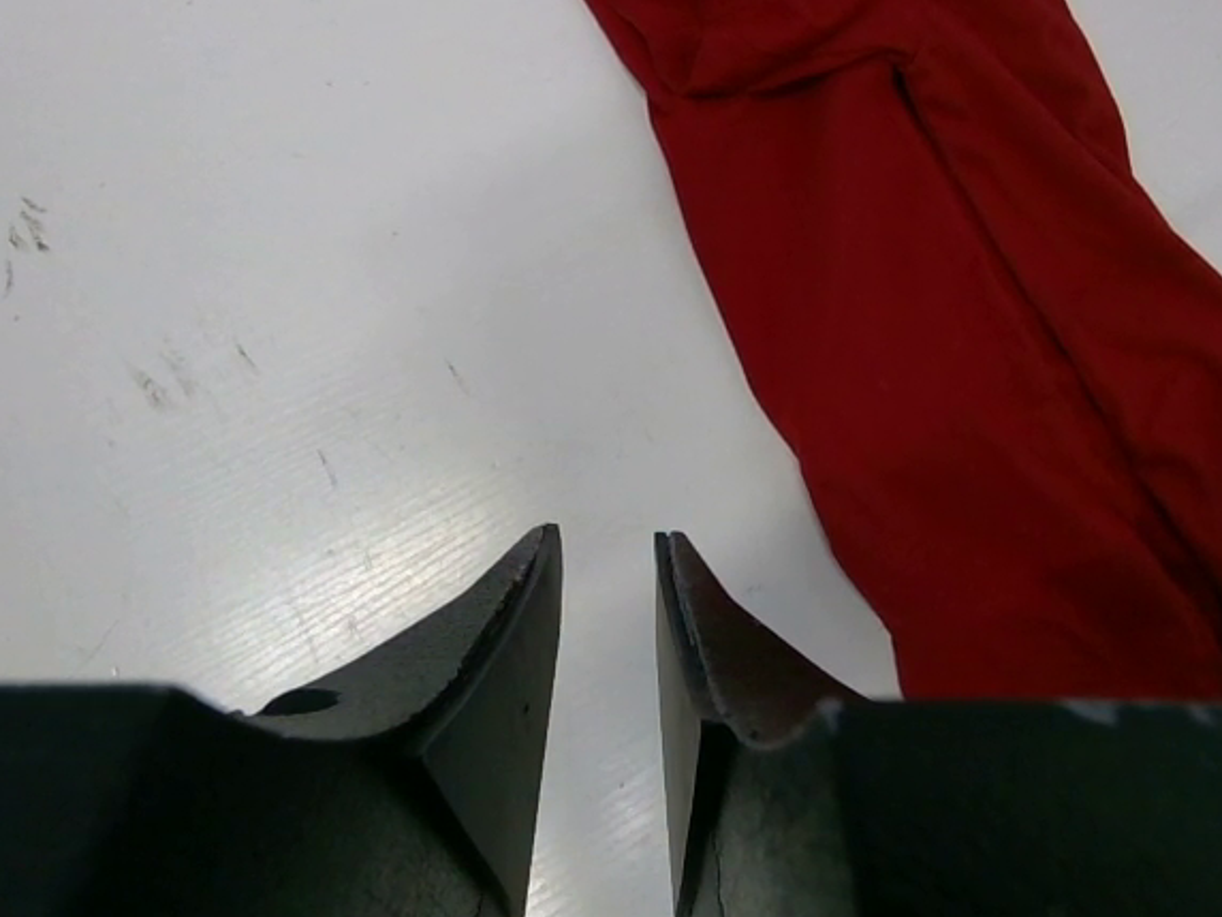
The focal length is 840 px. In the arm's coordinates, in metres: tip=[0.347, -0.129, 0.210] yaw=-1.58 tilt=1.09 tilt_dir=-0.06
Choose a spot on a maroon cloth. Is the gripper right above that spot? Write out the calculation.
Maroon cloth: at (1056, 441)
Where the gripper would land: (581, 588)
Offset right in the picture ≈ 0.202 m
Offset up in the picture ≈ 0.065 m
Picture right, in the arm's axes = (cos(yaw), sin(yaw)) = (cos(-1.58), sin(-1.58)) = (-0.009, -1.000)
Picture up, in the arm's axes = (-sin(yaw), cos(yaw)) = (1.000, -0.009)
Move = offset right * picture right + offset up * picture up = 0.202 * (-0.009, -1.000) + 0.065 * (1.000, -0.009) = (0.063, -0.203) m
Target = tip + move = (0.347, -0.129) + (0.063, -0.203) = (0.410, -0.332) m
Length of the move = sqrt(0.063^2 + (-0.203)^2) = 0.213 m
Lined up (within 0.02 m)? 0.213 >= 0.02, so no
